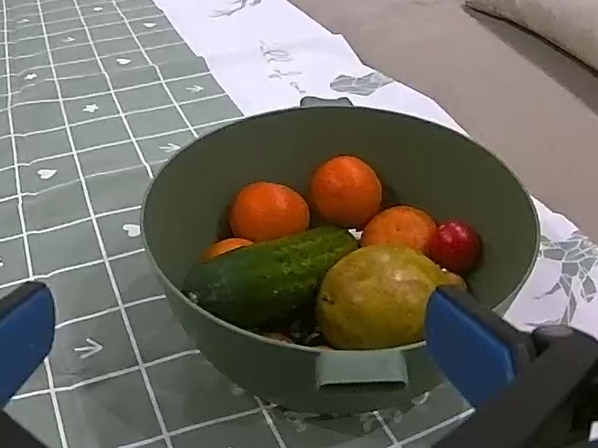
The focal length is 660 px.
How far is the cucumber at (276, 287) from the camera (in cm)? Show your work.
Actual size ≈ 4.1 cm
Endpoints: (261, 242), (288, 324)
Size in pixels = √((288 − 261)² + (324 − 242)²) = 86 px
Distance from the camera = focal length × actual size ÷ size in pixels = 660 × 4.1 ÷ 86 = 31.5 cm
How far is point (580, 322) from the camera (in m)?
0.328
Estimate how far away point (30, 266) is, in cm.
39.3
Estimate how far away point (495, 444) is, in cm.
6.2
